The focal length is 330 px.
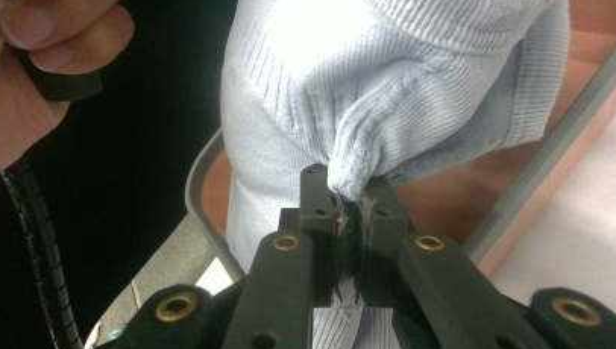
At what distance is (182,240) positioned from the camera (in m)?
1.286

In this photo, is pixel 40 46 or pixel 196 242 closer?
pixel 40 46

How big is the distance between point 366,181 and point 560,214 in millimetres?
152

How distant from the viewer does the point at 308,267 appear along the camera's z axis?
2.52 inches

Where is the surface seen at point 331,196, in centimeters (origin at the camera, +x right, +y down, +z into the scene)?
(0.6, 0.6, 9.0)

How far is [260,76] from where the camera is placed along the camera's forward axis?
110 mm

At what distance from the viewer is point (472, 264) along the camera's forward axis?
6.4cm

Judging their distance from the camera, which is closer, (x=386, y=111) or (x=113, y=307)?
(x=386, y=111)

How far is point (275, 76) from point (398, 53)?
0.126ft

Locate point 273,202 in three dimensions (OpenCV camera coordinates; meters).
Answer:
(-0.014, 0.011, 0.135)

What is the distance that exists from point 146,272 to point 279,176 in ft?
4.702

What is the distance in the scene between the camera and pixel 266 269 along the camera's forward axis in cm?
6.3

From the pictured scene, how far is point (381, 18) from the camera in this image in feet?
0.285

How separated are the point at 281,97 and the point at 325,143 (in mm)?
20

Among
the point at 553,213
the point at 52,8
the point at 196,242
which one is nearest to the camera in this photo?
the point at 52,8

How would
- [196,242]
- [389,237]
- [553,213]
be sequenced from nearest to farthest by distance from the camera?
[389,237], [553,213], [196,242]

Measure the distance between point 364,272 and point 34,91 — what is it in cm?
13.1

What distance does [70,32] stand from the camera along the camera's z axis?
0.351 feet

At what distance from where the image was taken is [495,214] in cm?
11.7

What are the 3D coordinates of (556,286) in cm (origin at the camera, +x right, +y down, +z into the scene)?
(12.8, 5.8, 17.0)

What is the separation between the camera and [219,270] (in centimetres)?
31.0

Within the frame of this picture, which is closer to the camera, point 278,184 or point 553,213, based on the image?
point 278,184

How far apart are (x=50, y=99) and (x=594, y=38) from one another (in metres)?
0.299
